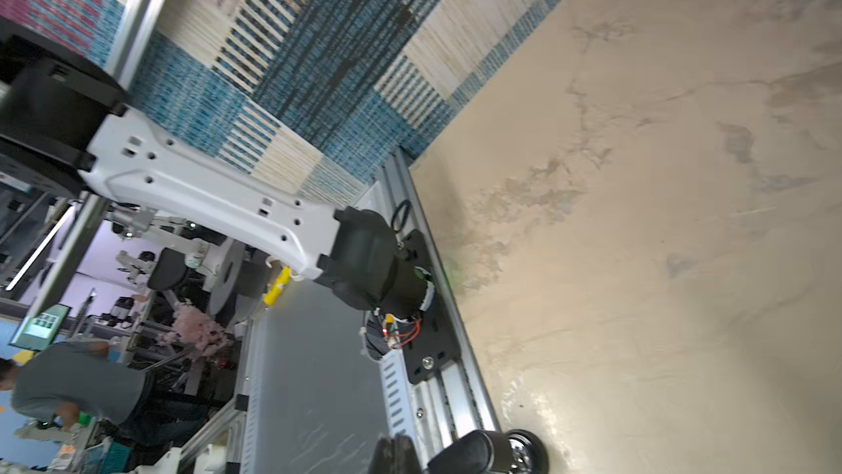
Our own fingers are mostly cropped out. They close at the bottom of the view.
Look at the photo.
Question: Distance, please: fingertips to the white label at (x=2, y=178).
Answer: 0.341 meters

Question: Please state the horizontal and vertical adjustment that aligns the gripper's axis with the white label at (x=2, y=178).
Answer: left: 0.283 meters / up: 0.033 meters

